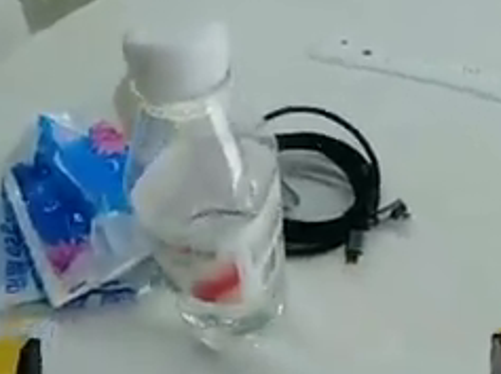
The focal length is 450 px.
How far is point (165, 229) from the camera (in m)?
0.16
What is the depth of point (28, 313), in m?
0.24
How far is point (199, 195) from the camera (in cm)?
15.4
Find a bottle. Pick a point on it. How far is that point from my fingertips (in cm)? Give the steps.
Where the fingertips would meet: at (301, 336), depth ~ 12.8 cm
Bottle: at (203, 182), depth ~ 15.3 cm
Forward = object depth - fingertip depth = 15.3 - 12.8 = 2.5 cm
Right of the fingertips ~ -3.2 cm
Down from the fingertips ~ -4.6 cm
Straight-line distance = sqrt(forward**2 + right**2 + down**2) = sqrt(2.5**2 + (-3.2)**2 + (-4.6)**2) = 6.1 cm
